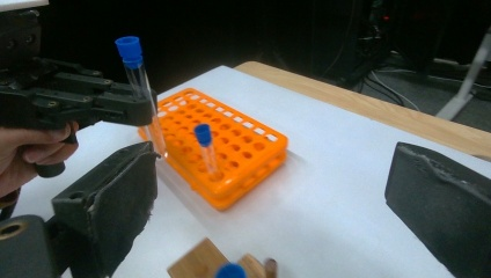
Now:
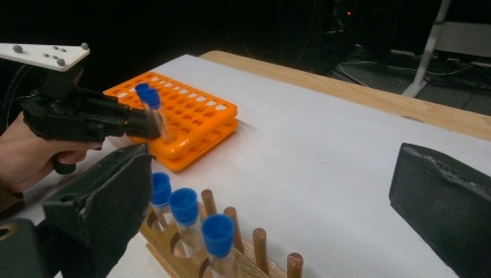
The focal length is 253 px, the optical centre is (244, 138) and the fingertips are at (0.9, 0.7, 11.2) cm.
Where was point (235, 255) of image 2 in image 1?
out of view
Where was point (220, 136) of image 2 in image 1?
[268, 169]
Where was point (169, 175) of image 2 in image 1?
[214, 214]
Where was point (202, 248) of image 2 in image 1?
out of view
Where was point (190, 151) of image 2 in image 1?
[238, 188]
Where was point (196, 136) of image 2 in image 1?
[245, 172]
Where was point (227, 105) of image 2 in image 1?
[277, 136]
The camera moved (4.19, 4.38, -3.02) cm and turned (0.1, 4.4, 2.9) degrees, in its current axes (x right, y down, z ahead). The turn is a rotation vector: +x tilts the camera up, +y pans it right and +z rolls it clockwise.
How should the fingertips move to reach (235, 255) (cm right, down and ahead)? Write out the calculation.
Same point in image 1: out of view, so can't triangulate
Estimated depth ≈ 15.4 cm
Right of the camera = (x − centre x) × depth / focal length = (235 − 244) × 15.4 / 253 = -0.5 cm
Down from the camera = (y − centre y) × depth / focal length = (255 − 138) × 15.4 / 253 = 7.1 cm
Offset = (right, down, depth) − fingertips = (-0.5, 7.1, 15.4) − (0.9, 0.7, 11.2) = (-1.4, 6.4, 4.2) cm
Would the fingertips close on that exact spot? no
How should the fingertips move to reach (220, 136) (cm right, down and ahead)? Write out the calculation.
Same point in image 1: (268, 169)
Lens distortion: small
Corrected for the turn = (268, 169) rotated by (-0.1, -4.4, -2.9) degrees = (250, 169)
Shift in y = 169 − 136 = 33 px
Pixels from centre = 169 − 138 = 31 px
Depth = (focal length × move down − pixels from centre × move ahead) / shift = (253 × 4.38 − 31 × (-3.02)) / 33 = (1108.14 − (-93.62)) / 33 = 1201.76 / 33 = 36.4 cm
Right of the camera = (x − centre x) × depth / focal length = (220 − 244) × 36.4 / 253 = -3.5 cm
Down from the camera = (y − centre y) × depth / focal length = (136 − 138) × 36.4 / 253 = -0.3 cm
Offset = (right, down, depth) − fingertips = (-3.5, -0.3, 36.4) − (0.9, 0.7, 11.2) = (-4.4, -1.0, 25.2) cm
Would the fingertips close on that exact spot? no
